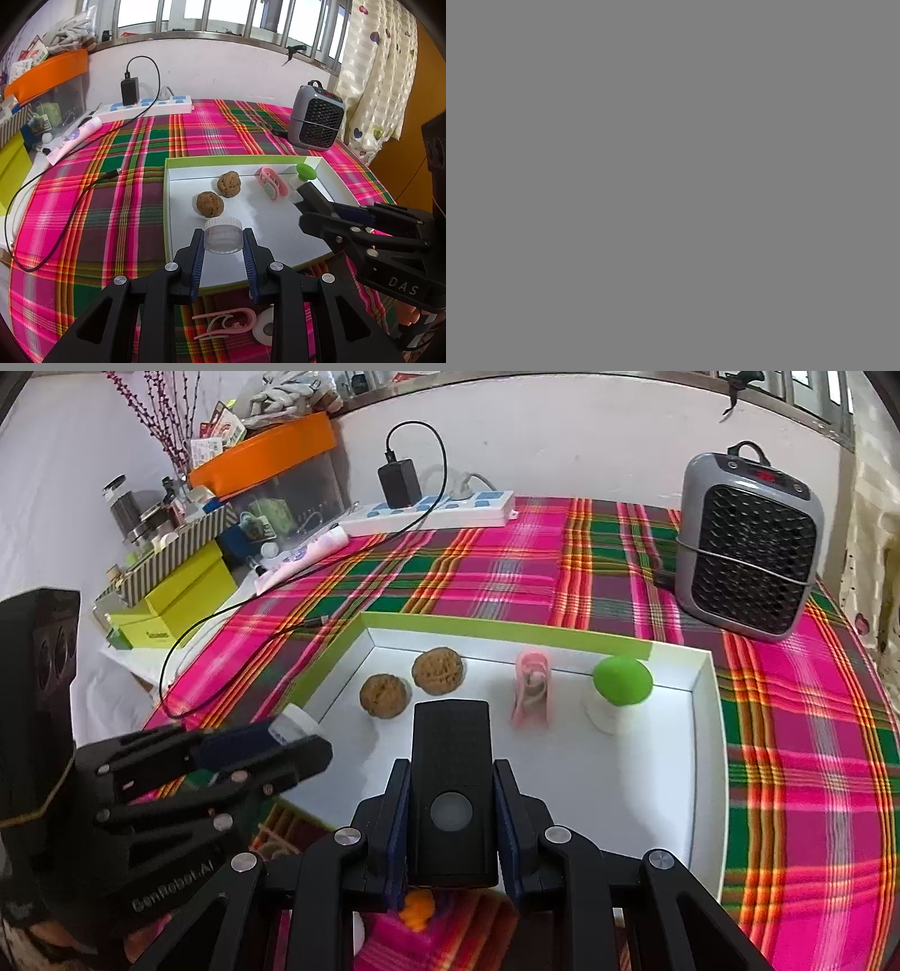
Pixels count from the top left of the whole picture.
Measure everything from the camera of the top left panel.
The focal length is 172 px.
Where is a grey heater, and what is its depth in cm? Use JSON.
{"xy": [316, 120], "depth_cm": 26.8}
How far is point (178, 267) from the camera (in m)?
0.076
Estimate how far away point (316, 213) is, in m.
0.117
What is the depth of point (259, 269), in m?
0.076
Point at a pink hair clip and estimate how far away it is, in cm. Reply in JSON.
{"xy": [226, 321], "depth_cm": 11.0}
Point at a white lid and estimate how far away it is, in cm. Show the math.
Location: (223, 222)
Opposite edges: (205, 223), (241, 222)
Span in pixels = √((241 - 205)² + (223 - 222)²) = 36 px
Real span ≈ 2.4 cm
Distance from the camera = focal length · real span / span in pixels = 172 · 2.4 / 36 = 11.5 cm
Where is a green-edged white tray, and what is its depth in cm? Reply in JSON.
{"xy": [178, 161], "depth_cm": 19.4}
